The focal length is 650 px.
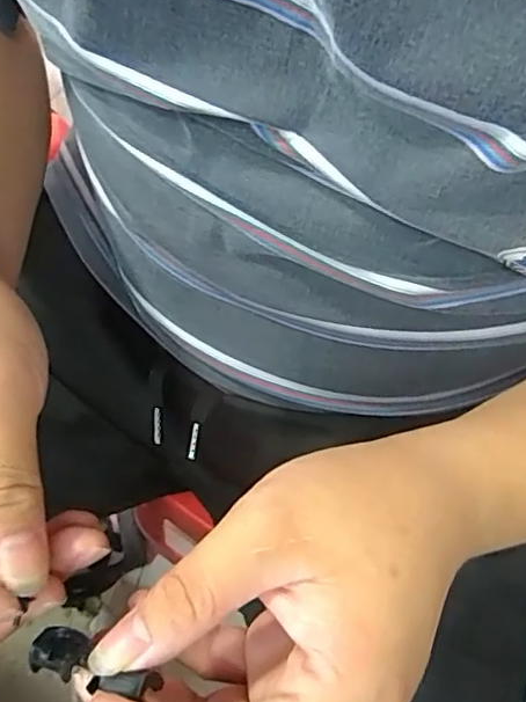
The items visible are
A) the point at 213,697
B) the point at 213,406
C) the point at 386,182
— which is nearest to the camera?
the point at 213,697

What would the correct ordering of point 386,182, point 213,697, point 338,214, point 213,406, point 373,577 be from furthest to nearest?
point 213,406 > point 338,214 > point 386,182 > point 213,697 > point 373,577

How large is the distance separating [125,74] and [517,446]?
0.202 meters

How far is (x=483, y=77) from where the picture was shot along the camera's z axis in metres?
0.194

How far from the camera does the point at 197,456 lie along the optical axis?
35.1 centimetres

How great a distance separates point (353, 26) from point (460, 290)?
0.113 metres

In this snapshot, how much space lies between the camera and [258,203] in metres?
0.280

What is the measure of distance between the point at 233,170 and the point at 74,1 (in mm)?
81

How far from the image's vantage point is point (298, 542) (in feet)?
0.585

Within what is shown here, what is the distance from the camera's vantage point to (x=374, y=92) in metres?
0.218

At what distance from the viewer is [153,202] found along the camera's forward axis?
0.305 m

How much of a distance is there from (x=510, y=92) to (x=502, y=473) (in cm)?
11.5

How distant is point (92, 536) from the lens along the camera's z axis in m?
0.205

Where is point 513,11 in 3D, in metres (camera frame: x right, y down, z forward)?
(0.067, -0.090, 0.183)

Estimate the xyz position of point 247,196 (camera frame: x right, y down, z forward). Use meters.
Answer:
(-0.006, -0.064, 0.281)

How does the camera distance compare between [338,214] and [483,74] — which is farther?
[338,214]

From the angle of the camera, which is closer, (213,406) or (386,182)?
(386,182)

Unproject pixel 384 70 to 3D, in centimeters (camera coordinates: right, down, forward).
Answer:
(3.7, -8.5, 20.8)

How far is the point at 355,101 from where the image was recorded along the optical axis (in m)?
0.239

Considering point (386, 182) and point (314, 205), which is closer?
point (386, 182)

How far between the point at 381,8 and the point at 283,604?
0.572 ft

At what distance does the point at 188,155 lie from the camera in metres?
0.284
